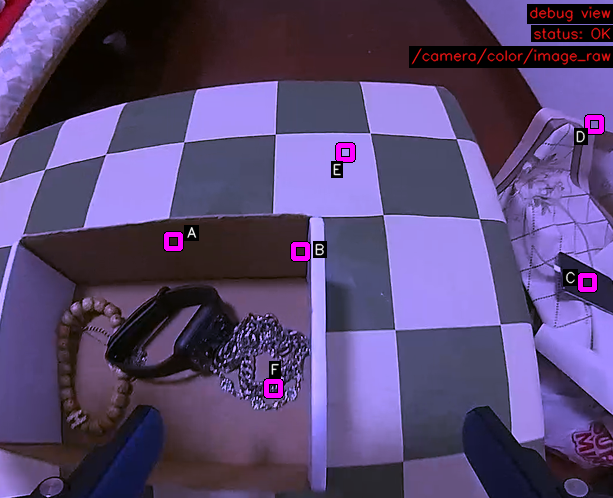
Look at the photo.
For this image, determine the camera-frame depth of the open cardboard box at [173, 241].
18 cm

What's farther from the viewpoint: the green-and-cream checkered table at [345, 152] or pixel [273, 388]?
the green-and-cream checkered table at [345, 152]

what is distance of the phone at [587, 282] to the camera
48 cm

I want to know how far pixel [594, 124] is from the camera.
65 cm

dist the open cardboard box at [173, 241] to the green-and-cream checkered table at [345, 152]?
15 cm

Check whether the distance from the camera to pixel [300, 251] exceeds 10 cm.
yes

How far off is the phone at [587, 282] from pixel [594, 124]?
46 cm

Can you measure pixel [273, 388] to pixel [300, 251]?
8 cm

